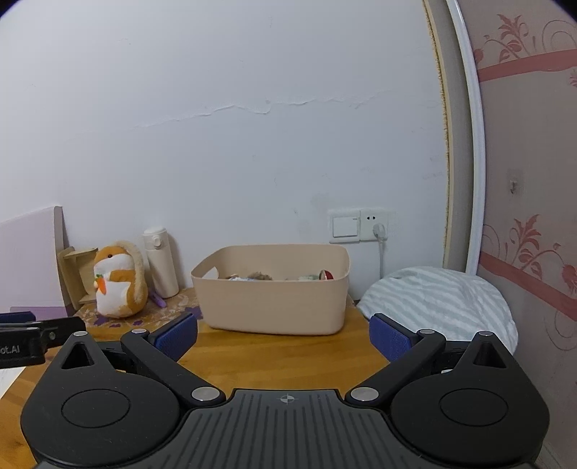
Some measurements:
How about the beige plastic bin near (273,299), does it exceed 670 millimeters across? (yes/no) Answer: No
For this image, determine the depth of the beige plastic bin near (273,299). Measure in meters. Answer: 0.441 meters.
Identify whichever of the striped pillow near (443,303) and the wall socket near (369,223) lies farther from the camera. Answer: It would be the wall socket.
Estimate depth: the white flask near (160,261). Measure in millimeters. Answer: Its depth is about 613 millimeters.
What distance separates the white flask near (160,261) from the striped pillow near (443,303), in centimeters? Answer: Roughly 63.8 centimeters in a straight line.
